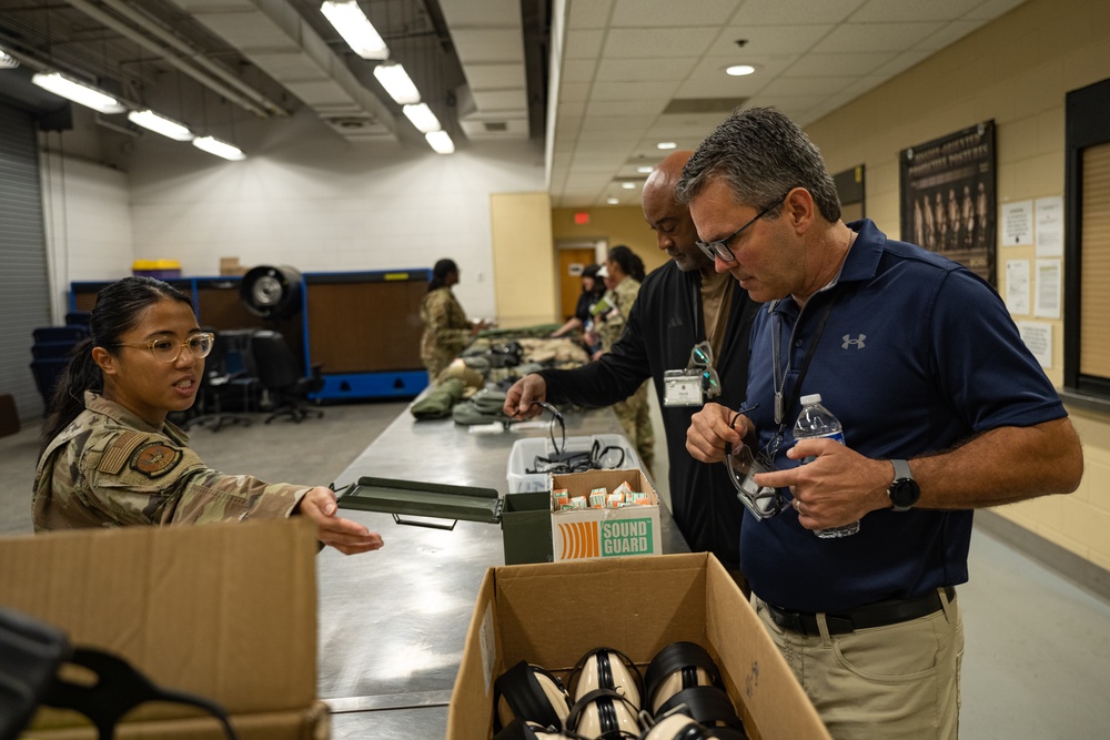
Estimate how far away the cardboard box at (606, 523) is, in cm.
153.9
